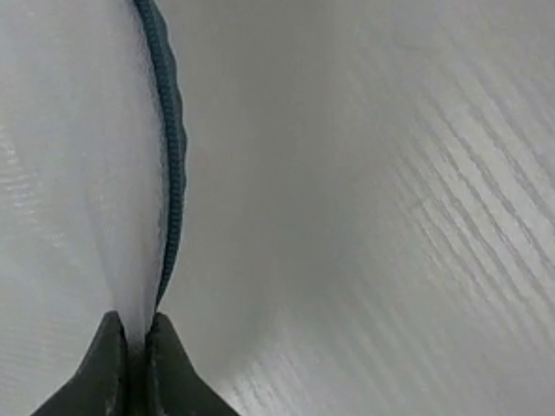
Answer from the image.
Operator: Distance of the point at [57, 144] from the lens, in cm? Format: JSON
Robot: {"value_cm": 17}
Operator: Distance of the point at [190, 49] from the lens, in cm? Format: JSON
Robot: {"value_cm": 18}
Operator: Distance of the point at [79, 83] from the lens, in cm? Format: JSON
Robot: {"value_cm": 17}
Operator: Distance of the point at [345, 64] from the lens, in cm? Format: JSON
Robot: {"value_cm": 18}
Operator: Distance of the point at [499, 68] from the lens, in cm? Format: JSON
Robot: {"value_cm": 18}
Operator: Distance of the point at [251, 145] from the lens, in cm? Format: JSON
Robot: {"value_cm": 19}
